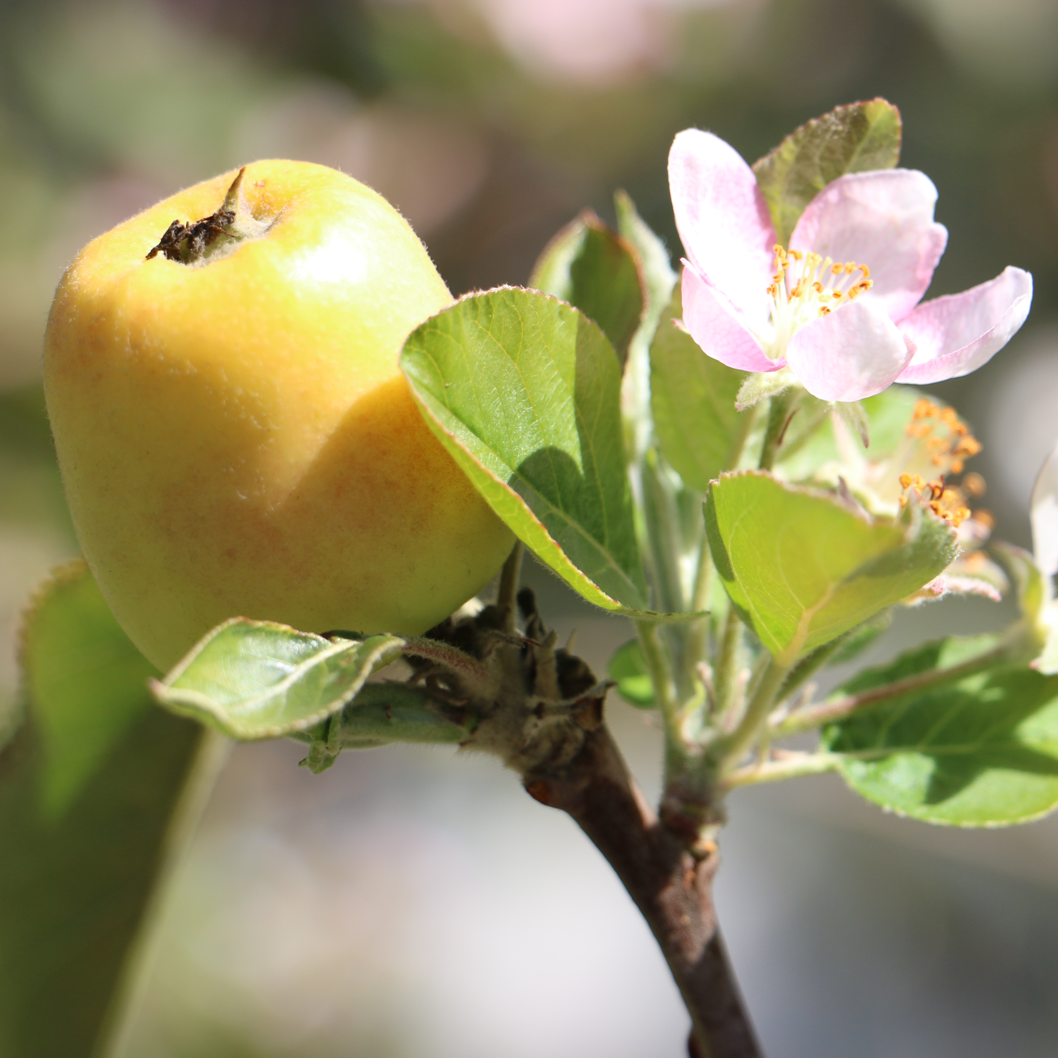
Ignore everything else; how wide is the apple fruit? Measure in centimeters.
I'd say 4.3 cm.
how far is it the pink apple blossom at column 829, row 278 to the fuzzy leaf underside at column 536, row 430
Measure in centimeters.
My estimate is 3.8 cm.
What's the span of the pink apple blossom at column 829, row 278 along its longest direction? Measure in centimeters.
About 3.6 cm.
Along its longest axis, how long is the green stem at column 883, row 693? Measure in centimeters.
around 2.9 cm
